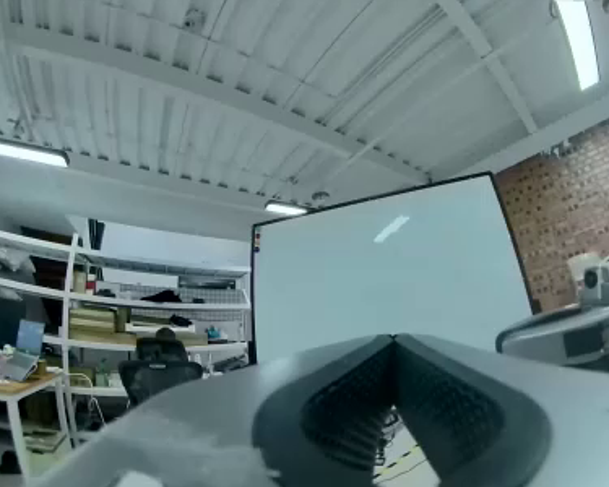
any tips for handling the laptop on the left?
Close the lid first, then lift it with support under the base rather than by the screen.
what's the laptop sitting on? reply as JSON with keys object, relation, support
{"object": "laptop", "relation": "on", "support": "table"}
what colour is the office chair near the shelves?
The office chair is black.
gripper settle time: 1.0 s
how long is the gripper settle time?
The gripper settle time is 1.0 s.
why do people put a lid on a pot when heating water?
The lid traps heat and steam, so the water boils faster and uses less energy.
Say how far the whiteboard seen at column 379, row 275 is from the surface at column 294, row 10. Measure in m. Round it.
1.6 meters
